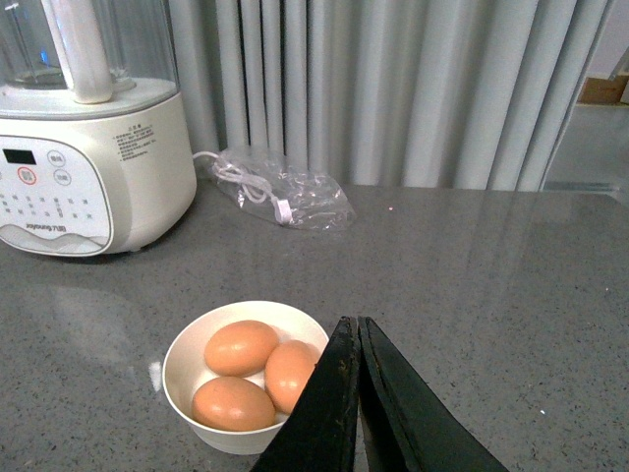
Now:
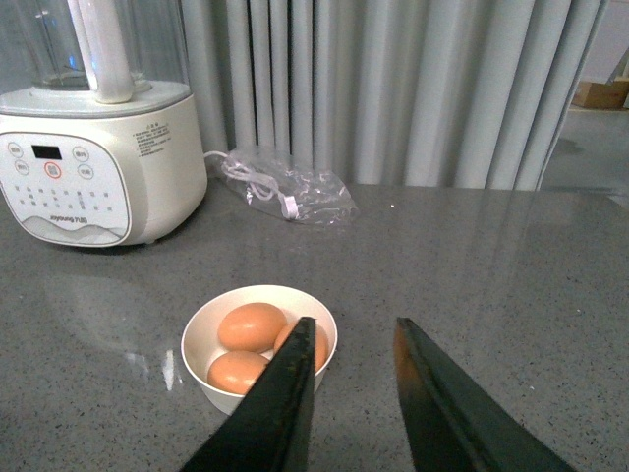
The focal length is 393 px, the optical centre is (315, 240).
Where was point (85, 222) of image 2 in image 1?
[64, 231]
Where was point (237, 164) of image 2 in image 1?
[228, 165]
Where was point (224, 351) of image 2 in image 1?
[210, 376]
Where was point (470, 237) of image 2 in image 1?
[472, 242]
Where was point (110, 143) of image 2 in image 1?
[88, 146]
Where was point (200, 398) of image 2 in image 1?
[185, 428]
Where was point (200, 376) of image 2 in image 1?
[183, 407]
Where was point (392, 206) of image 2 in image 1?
[390, 208]
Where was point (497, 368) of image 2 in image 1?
[505, 389]
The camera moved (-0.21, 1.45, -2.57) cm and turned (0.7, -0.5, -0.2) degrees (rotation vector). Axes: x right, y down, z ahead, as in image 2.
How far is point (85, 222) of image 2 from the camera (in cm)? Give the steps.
Match in image 1: (64, 231)
Lens distortion: small
Without the rotation = (64, 231) rotated by (-0.7, 0.5, 0.2) degrees = (69, 235)
Parallax in x = 69 - 85 = -16 px
Pixels from centre = 69 - 315 = -246 px
Depth = (focal length · move right - pixels from centre · move ahead) / parallax = (393 · (-0.21) - (-246) · (-2.57)) / (-16) = (-82.53 - 632.22) / (-16) = -714.75 / (-16) = 44.7 cm
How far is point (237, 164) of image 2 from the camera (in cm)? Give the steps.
Match in image 1: (228, 165)
Lens distortion: small
Without the rotation = (228, 165) rotated by (-0.7, 0.5, 0.2) degrees = (232, 170)
Parallax in y = 170 - 164 = 6 px, too small to triangulate
Depth by eye ≈ 65.1 cm
